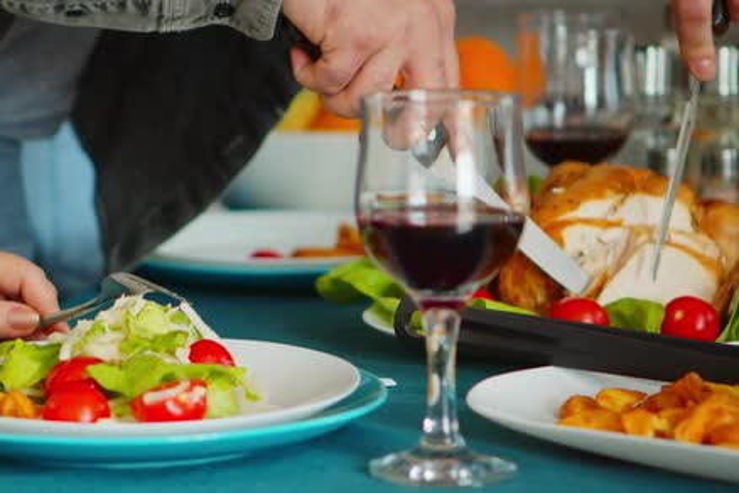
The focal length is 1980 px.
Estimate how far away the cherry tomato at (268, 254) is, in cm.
177.3
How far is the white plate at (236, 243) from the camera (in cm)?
200.6
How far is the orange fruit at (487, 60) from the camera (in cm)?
234.6
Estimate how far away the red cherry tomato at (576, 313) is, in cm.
129.7
